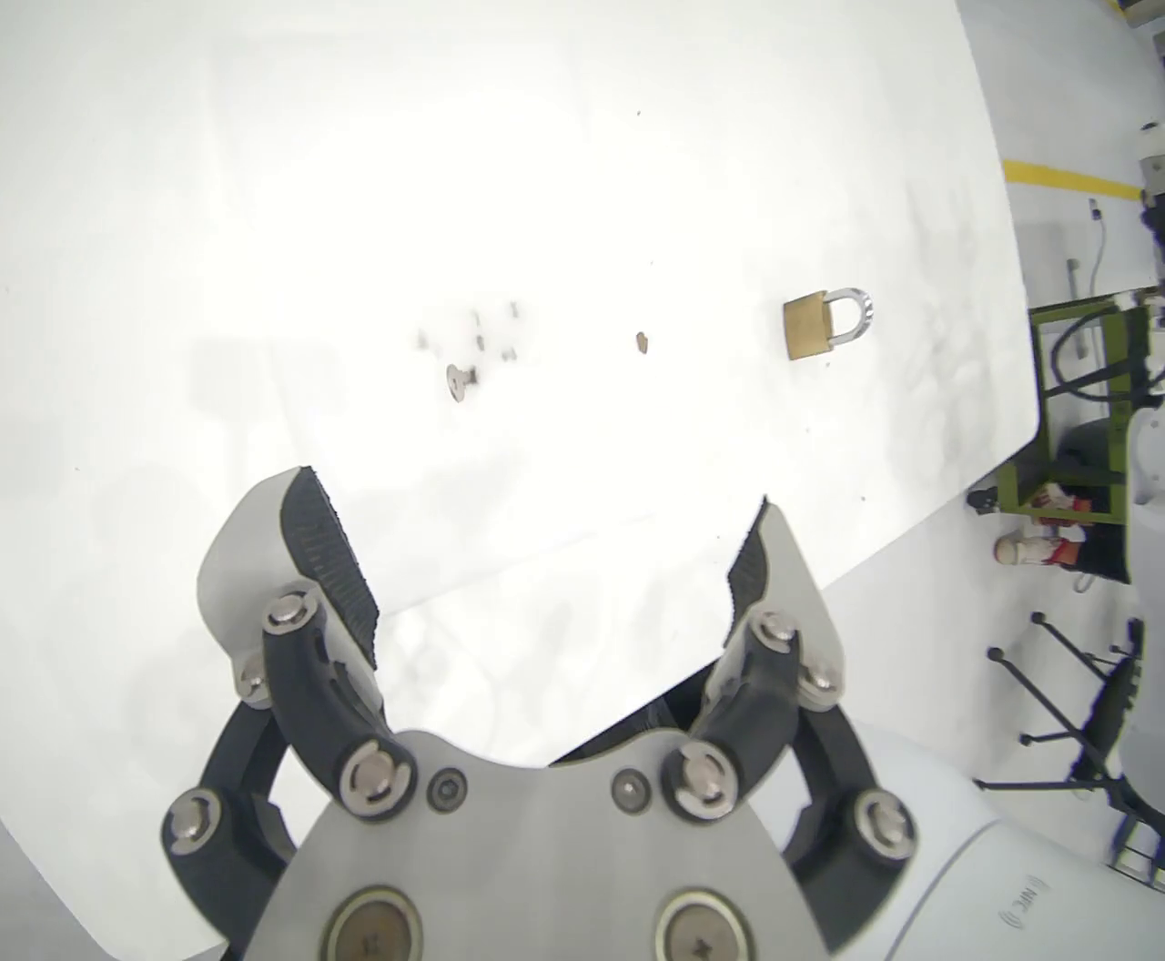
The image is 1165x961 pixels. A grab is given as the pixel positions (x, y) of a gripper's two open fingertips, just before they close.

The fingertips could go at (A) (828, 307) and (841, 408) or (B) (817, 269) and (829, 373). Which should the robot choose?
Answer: B

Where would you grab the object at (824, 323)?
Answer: [[822, 264], [827, 379]]

